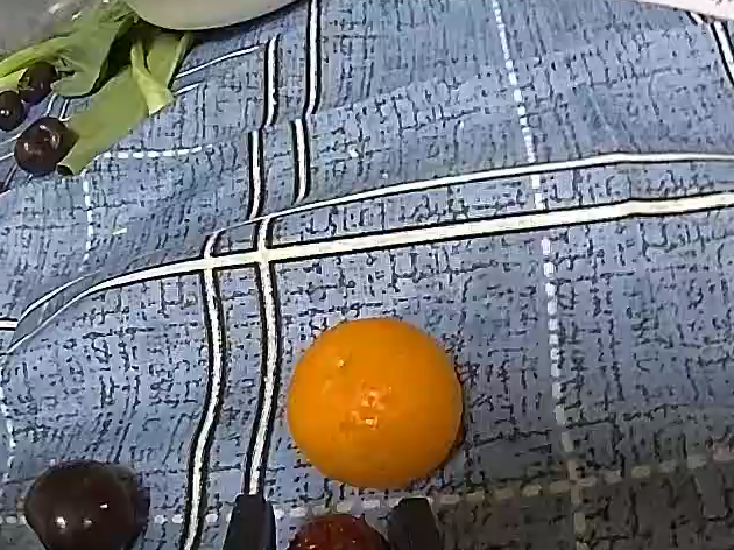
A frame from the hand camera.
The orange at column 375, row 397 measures 3 centimeters across.
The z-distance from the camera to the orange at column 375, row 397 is 13 centimeters.
